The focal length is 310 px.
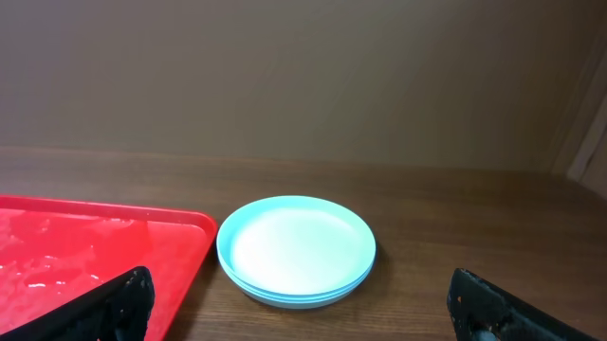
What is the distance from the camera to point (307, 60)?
556 millimetres

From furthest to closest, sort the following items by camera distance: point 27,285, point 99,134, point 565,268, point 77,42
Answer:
point 99,134
point 77,42
point 565,268
point 27,285

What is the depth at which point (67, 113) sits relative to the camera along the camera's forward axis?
1.989 feet

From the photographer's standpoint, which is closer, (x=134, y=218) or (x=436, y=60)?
(x=134, y=218)

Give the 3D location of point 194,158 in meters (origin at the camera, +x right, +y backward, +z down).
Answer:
(-0.213, -0.620, -0.022)

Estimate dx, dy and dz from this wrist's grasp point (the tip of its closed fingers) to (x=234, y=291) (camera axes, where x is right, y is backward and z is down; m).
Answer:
(-0.069, -0.227, 0.093)

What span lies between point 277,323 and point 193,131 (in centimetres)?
44.1

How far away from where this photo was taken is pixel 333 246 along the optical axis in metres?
0.38

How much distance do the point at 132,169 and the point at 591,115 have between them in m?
0.87

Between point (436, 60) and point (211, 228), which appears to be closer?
point (211, 228)

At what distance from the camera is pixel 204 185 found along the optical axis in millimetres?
524

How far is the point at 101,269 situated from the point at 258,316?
187mm

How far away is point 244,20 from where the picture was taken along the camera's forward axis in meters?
0.53

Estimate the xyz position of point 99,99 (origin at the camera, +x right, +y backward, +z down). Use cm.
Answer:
(-39.2, -59.4, -13.5)

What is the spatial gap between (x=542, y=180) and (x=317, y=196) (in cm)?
46.4

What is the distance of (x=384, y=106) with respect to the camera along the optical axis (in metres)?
0.59

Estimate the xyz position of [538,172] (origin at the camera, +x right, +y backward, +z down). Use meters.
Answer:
(0.498, -0.638, 0.007)

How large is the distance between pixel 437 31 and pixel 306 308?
0.50 m

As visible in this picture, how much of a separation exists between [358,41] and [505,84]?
0.943ft

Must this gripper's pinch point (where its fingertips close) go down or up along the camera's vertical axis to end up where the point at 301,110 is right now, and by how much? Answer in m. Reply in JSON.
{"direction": "up", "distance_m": 0.149}

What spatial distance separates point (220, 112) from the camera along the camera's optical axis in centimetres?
60.0

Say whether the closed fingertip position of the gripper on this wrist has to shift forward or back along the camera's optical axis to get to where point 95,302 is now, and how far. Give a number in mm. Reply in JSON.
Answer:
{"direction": "back", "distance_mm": 25}

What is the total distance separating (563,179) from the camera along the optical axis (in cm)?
61.5

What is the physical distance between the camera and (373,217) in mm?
462

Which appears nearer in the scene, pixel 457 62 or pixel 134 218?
pixel 134 218

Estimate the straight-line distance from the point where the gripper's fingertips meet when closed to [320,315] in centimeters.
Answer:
23.3

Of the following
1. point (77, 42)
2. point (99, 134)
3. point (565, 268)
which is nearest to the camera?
point (565, 268)
